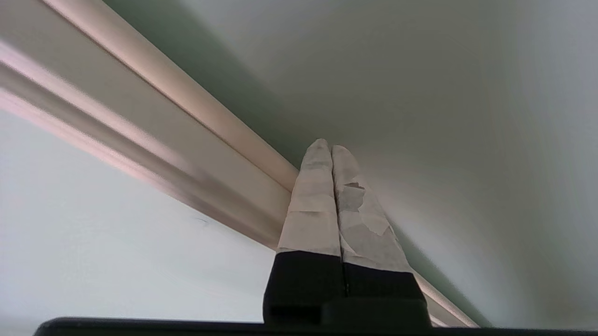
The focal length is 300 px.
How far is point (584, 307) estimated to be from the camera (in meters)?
0.345
